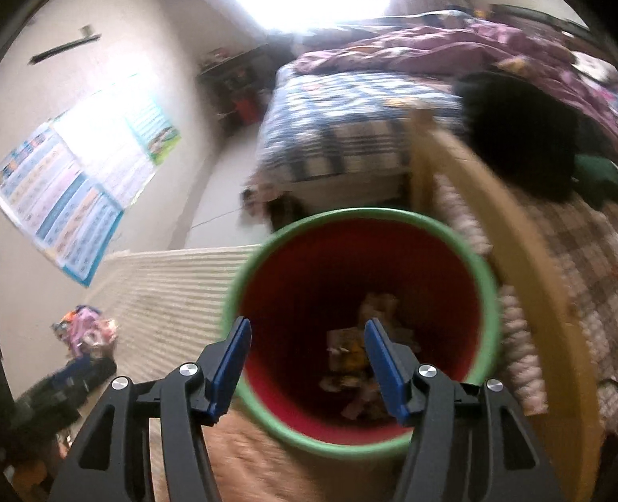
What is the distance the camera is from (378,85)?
52.2 centimetres

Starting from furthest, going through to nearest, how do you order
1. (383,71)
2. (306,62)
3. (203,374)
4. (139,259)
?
(306,62) > (383,71) > (139,259) > (203,374)

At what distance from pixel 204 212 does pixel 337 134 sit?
1.16m

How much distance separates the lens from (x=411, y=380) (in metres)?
0.07

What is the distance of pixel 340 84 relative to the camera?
0.60 m

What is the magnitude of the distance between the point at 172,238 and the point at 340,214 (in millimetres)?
1151

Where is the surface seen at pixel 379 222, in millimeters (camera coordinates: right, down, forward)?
(77, -32, 263)

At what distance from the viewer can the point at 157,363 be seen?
0.25 metres

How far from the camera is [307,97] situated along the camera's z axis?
55.0cm

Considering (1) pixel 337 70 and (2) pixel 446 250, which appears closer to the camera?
(2) pixel 446 250

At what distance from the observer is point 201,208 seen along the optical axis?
1372 millimetres

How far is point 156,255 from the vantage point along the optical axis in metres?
0.41

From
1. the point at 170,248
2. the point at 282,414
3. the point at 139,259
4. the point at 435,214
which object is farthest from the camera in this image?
the point at 170,248

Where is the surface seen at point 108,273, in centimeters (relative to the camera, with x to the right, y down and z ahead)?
(-50.0, 4.8, 45.7)

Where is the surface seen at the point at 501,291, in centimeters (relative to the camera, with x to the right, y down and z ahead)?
(19.9, 3.9, 19.3)

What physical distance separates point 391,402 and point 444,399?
20 mm

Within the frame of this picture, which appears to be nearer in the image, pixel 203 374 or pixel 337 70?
pixel 203 374

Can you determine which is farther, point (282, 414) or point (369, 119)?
point (369, 119)

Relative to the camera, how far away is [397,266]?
0.29 metres

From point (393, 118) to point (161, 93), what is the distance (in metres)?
1.61

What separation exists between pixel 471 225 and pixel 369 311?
0.620 ft

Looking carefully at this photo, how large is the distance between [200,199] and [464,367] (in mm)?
1609

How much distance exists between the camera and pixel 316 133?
373 millimetres
